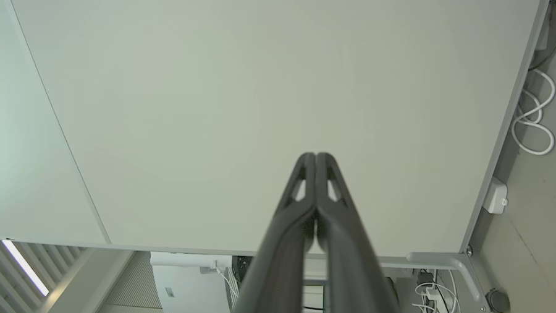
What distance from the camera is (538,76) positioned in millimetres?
638

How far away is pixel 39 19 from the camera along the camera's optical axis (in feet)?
2.315

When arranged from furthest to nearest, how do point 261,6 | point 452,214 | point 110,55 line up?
1. point 452,214
2. point 110,55
3. point 261,6

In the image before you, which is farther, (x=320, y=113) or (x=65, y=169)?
(x=65, y=169)

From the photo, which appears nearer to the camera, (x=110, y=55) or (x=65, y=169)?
(x=110, y=55)

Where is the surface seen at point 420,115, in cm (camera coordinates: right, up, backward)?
(34.6, 9.9, -69.8)

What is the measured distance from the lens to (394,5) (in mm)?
583

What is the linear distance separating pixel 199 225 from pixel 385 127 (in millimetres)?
645

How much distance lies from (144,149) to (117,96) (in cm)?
15.3

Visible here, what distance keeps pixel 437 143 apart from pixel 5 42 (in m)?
1.068

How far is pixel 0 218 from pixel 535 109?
1632mm

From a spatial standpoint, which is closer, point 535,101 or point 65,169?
point 535,101

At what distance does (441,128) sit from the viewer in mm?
706

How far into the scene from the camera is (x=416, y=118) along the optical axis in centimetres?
70.1

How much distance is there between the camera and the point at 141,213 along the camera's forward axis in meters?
0.998

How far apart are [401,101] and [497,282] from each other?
63.6 centimetres

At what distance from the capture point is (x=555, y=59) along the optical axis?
58.0 centimetres

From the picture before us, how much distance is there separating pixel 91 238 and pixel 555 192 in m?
1.344

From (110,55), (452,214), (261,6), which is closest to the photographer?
(261,6)

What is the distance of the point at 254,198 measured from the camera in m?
0.907

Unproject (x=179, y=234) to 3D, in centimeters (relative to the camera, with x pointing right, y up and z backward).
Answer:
(-31.5, -24.9, -102.7)

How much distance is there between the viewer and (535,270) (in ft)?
2.131

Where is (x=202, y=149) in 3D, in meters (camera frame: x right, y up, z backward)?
(-0.199, 0.019, -0.838)
